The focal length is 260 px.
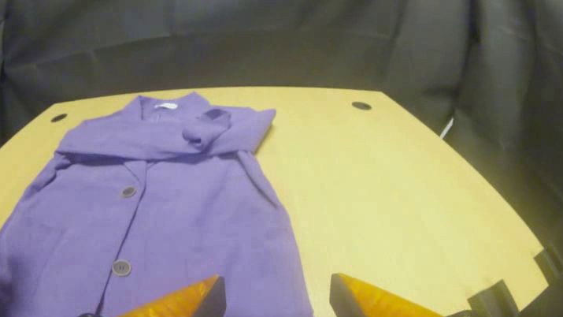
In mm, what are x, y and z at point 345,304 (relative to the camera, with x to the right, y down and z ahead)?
(34, 87, 109)

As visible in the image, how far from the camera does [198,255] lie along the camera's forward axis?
0.217 meters

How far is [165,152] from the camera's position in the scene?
33.3 centimetres

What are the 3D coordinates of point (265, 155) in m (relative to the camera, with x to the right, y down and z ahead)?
(-0.024, -0.005, 0.389)

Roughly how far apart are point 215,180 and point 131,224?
12.3cm

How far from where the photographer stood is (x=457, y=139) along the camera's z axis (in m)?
0.637

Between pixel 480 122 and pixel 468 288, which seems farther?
pixel 480 122

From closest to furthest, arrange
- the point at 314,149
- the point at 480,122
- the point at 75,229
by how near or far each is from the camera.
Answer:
1. the point at 75,229
2. the point at 314,149
3. the point at 480,122

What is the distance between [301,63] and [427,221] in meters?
0.550

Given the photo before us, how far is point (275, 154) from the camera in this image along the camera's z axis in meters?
0.395

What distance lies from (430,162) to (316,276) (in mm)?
321

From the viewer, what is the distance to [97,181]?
0.283 meters

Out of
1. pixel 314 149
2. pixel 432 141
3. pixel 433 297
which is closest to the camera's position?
pixel 433 297

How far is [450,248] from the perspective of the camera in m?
0.244

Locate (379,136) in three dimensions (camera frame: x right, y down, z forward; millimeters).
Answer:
(192, -51, 469)

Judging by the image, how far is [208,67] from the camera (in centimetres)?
62.5

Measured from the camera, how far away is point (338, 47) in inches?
24.69

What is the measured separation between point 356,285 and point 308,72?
0.649m

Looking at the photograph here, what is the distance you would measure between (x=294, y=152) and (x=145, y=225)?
254mm

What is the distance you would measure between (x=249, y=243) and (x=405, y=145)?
14.38 inches

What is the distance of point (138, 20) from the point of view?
508 millimetres

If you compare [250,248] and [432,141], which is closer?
[250,248]

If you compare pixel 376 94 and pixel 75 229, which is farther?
pixel 376 94
